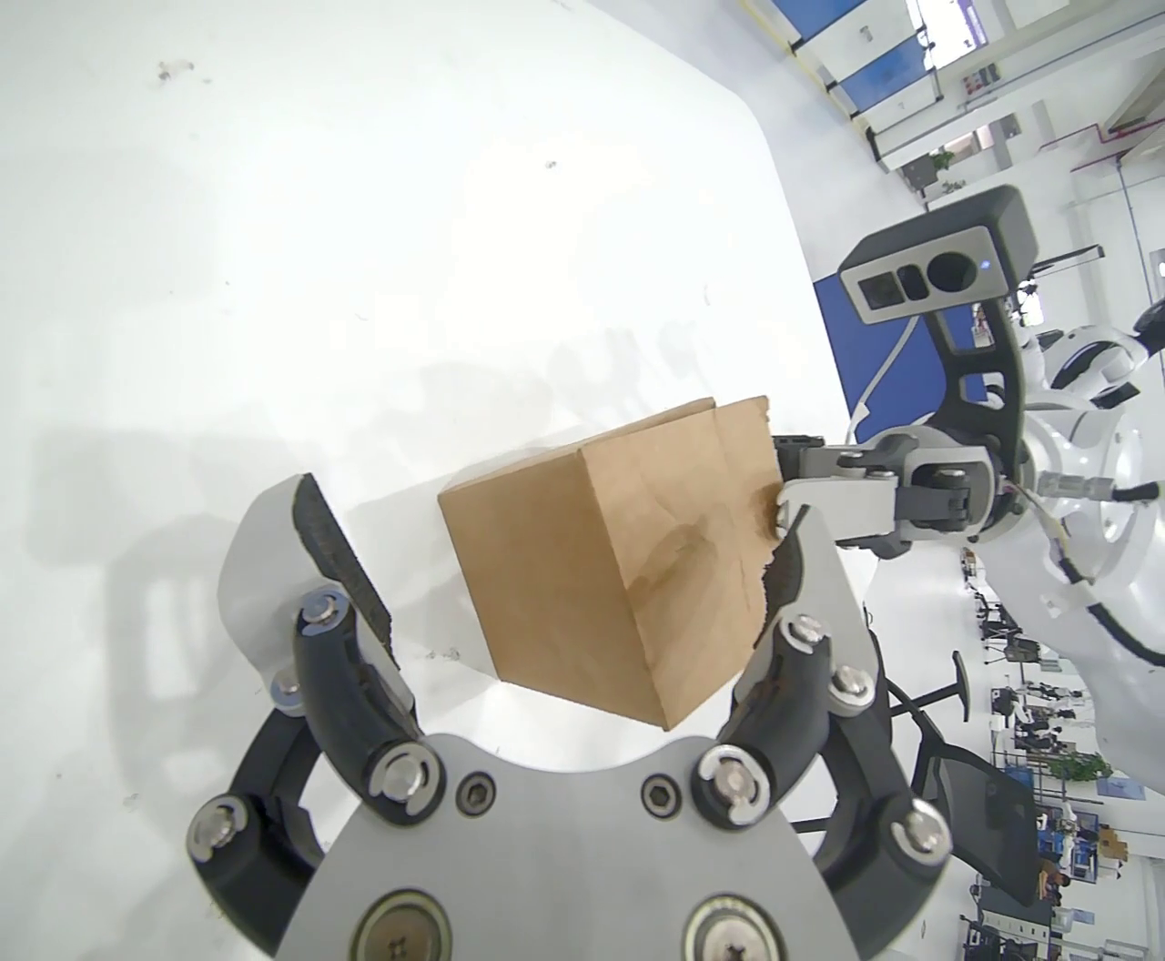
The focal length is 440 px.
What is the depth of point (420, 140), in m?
0.188
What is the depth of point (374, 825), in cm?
5.4
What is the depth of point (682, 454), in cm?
13.1
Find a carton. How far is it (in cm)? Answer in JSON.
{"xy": [621, 564], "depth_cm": 11.4}
